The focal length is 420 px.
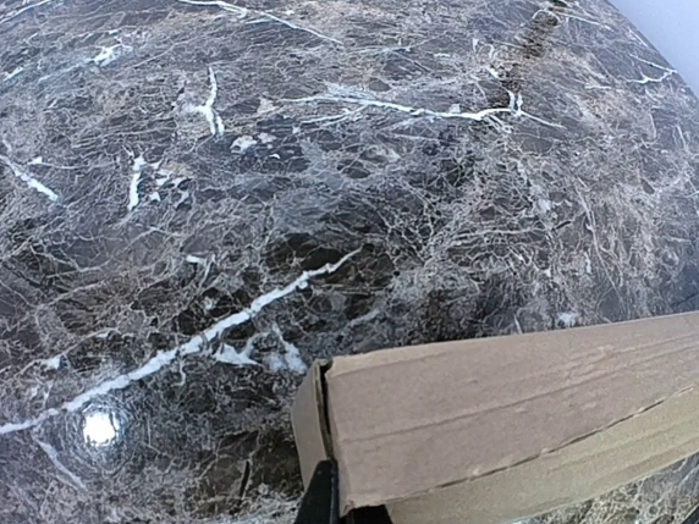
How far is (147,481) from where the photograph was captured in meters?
0.158

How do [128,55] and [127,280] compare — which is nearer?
[127,280]

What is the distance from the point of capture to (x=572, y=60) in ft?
1.201

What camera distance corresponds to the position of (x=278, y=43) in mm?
295

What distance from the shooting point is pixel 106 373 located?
0.176m

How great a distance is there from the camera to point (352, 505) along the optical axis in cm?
6.8

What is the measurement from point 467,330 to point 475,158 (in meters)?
0.123

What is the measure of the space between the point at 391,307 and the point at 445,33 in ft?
0.887

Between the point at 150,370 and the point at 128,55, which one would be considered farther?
the point at 128,55

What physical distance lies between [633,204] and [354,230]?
236 millimetres

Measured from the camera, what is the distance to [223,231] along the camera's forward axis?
0.718 ft

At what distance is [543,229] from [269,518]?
0.232 metres

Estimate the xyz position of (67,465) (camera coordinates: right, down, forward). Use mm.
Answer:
(-133, 98, 152)

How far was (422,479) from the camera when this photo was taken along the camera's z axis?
70mm

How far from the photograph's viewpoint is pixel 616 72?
38.0cm

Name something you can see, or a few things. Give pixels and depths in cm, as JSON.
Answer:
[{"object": "paper box", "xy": [528, 412], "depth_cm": 8.6}]

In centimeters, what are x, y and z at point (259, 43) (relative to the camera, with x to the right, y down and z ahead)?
(-6.9, -17.1, 29.2)

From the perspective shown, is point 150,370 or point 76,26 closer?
point 150,370
